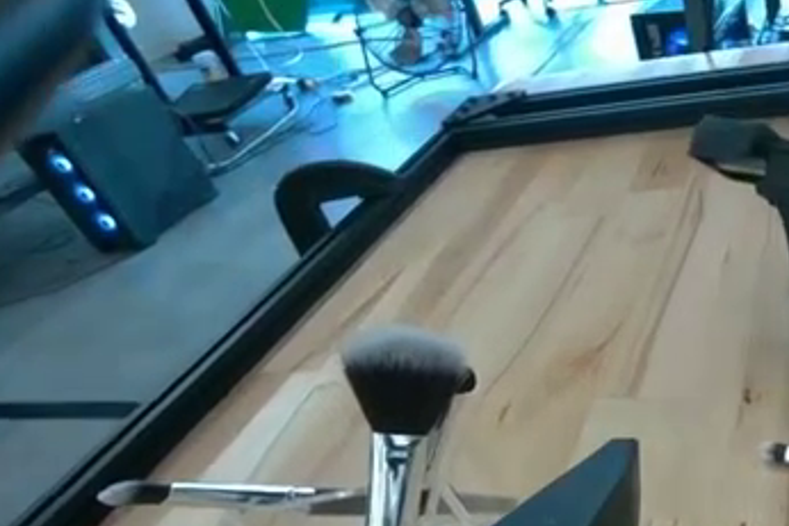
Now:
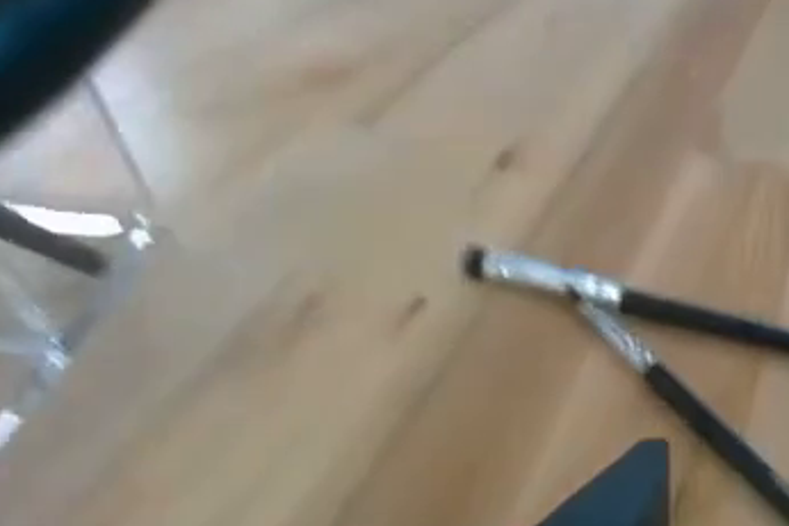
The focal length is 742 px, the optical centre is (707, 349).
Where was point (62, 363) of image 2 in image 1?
out of view
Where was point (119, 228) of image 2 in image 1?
hidden
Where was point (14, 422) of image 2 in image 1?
out of view
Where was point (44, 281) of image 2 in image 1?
out of view
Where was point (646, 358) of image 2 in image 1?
out of view
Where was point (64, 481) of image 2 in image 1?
out of view
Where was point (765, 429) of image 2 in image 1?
out of view
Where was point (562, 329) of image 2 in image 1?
out of view
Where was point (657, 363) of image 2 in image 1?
out of view
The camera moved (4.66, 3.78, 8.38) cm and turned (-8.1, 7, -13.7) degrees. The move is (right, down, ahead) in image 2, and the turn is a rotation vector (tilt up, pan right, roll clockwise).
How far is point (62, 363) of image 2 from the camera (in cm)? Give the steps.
In image 1: out of view, so can't triangulate
Depth ~ 17.8 cm
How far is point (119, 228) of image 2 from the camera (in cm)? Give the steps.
In image 1: hidden, so can't triangulate
Depth ~ 21.3 cm
